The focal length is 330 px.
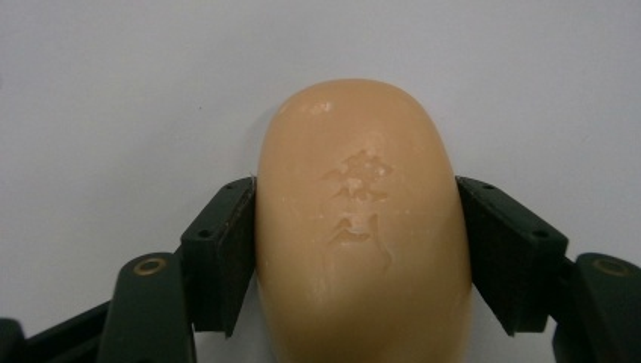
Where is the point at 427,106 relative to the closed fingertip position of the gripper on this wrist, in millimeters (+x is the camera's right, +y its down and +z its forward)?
(29, -34, 7)

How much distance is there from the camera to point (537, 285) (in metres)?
0.065

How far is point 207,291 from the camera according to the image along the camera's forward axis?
2.62 inches

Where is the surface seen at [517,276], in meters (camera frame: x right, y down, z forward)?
(0.041, 0.020, 0.067)

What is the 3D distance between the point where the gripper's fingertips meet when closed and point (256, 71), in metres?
0.061

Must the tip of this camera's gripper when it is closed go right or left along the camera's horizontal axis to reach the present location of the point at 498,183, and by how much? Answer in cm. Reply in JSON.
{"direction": "right", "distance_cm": 4.9}

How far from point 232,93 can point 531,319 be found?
11.3 centimetres

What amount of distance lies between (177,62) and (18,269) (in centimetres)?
8.8

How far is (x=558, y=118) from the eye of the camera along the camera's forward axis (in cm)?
11.7

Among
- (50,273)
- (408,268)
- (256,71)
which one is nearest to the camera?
(408,268)

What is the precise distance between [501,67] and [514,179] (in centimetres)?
4.6

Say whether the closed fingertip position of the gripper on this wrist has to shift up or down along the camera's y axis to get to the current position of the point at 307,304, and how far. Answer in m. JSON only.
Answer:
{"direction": "down", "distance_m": 0.019}

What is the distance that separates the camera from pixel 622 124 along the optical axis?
11.6 centimetres

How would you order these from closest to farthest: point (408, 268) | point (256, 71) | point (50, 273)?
point (408, 268) < point (50, 273) < point (256, 71)

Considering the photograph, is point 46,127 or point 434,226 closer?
point 434,226

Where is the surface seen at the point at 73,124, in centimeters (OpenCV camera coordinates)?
(-9.0, -2.1, 11.9)

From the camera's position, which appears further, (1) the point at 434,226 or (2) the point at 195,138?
(2) the point at 195,138

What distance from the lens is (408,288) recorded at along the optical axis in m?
0.069

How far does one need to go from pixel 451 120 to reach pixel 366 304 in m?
0.079

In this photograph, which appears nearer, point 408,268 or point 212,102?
point 408,268

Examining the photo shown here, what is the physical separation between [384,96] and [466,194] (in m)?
0.034

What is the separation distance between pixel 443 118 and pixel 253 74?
0.073m

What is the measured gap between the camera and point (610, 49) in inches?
5.02

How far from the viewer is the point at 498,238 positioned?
73mm

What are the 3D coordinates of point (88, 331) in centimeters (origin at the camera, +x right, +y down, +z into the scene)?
(-4.3, 2.8, 6.1)

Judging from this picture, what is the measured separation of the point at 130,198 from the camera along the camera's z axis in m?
0.109

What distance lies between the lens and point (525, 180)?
0.358 feet
